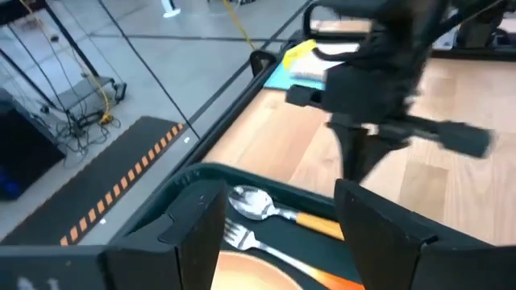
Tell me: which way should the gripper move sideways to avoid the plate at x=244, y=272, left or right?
Right.
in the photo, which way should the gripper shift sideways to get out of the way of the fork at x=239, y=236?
Right.
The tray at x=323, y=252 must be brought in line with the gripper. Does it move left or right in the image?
Left.
